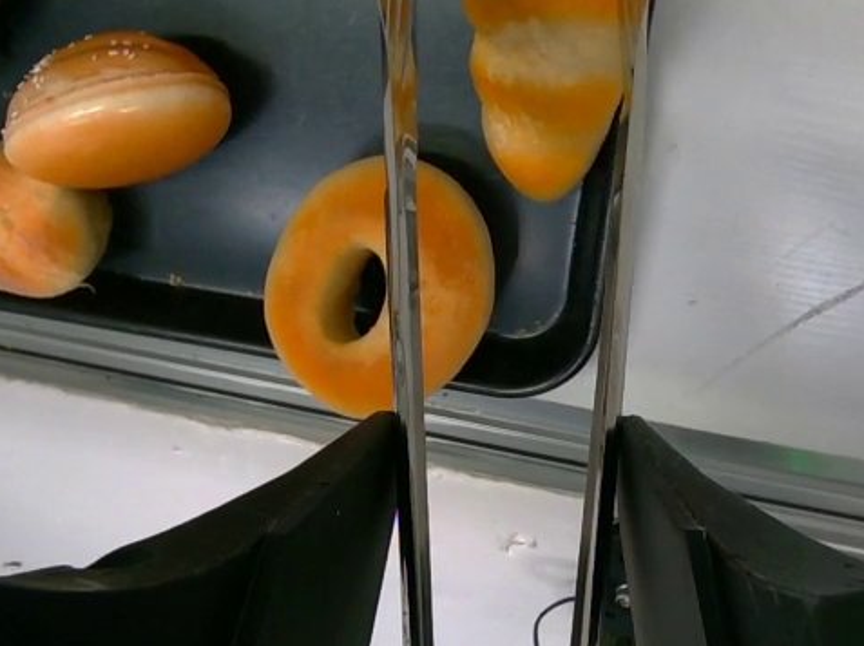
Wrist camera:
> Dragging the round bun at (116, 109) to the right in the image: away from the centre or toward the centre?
toward the centre
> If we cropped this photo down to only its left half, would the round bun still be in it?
yes
